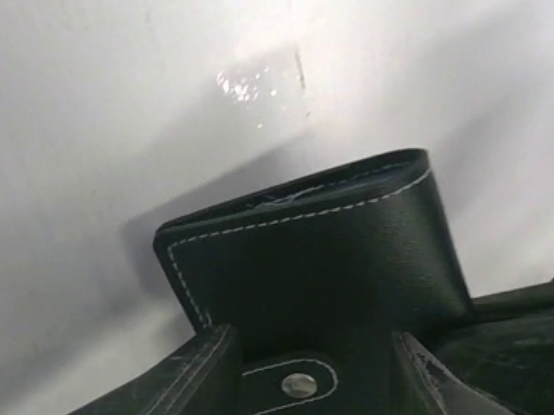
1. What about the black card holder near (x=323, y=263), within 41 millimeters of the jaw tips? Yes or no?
yes
